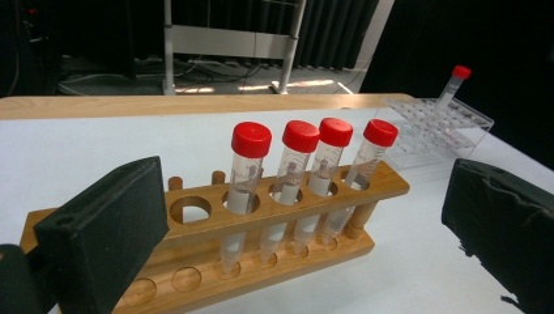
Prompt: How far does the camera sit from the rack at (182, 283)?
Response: Around 19.8cm

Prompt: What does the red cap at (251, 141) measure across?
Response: Around 2.0cm

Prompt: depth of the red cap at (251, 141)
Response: Around 14.4cm

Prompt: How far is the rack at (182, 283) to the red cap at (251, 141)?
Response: Around 12.2cm

